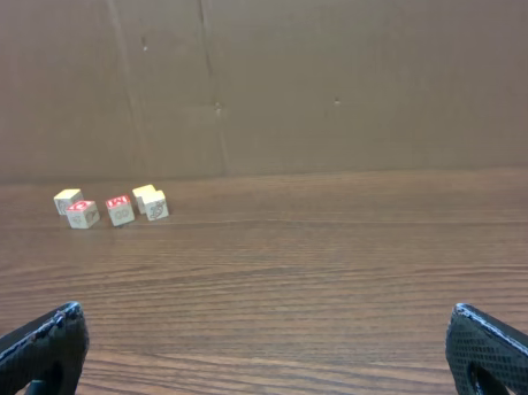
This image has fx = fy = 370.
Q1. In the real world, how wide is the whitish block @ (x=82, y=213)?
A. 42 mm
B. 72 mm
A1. A

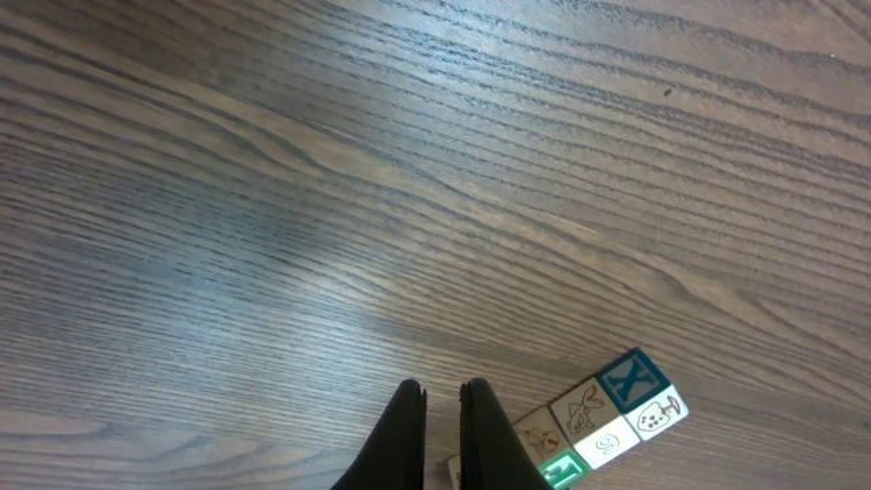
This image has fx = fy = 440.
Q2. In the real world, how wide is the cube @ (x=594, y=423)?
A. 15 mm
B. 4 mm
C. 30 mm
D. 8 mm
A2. C

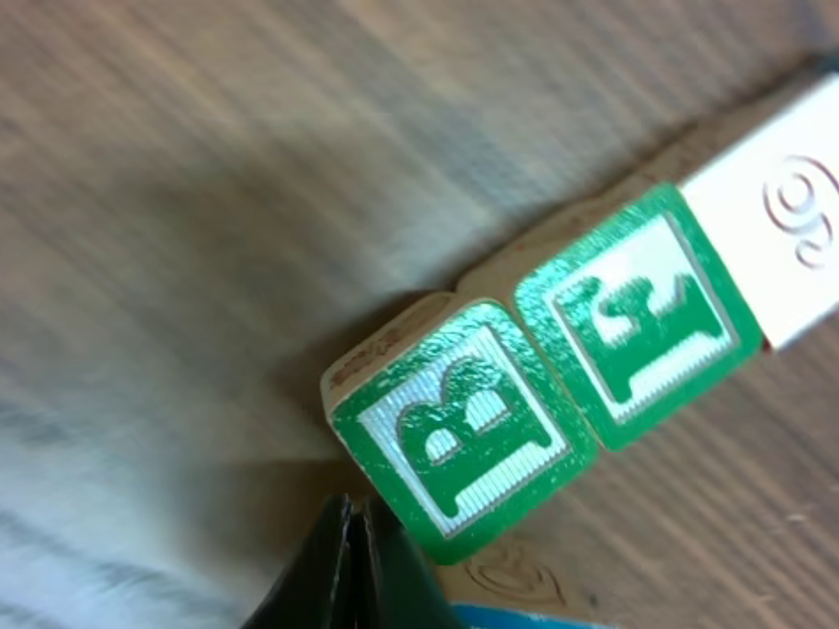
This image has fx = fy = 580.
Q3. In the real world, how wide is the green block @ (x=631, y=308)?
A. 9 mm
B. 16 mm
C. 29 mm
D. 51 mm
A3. C

